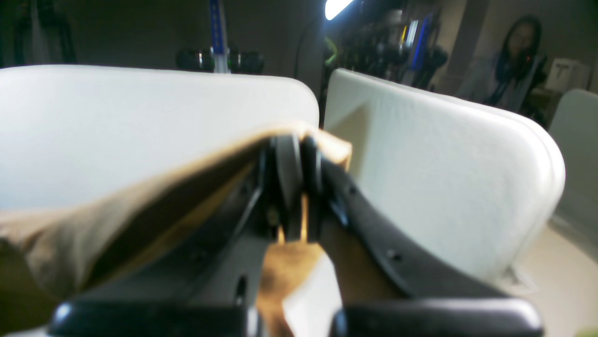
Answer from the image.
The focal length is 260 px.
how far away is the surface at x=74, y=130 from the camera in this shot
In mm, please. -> Somewhere near 524 mm.
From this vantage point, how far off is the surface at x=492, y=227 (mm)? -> Close to 357 mm.
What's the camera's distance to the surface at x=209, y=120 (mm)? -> That's 566 mm.
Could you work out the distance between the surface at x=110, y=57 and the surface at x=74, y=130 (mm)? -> It comes to 920 mm.
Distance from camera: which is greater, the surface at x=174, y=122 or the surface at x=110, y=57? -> The surface at x=110, y=57 is farther.
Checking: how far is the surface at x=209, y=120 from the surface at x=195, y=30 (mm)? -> Close to 915 mm.
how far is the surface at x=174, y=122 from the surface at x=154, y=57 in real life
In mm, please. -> My estimate is 920 mm.
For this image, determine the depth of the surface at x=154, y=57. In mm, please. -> 1237 mm.
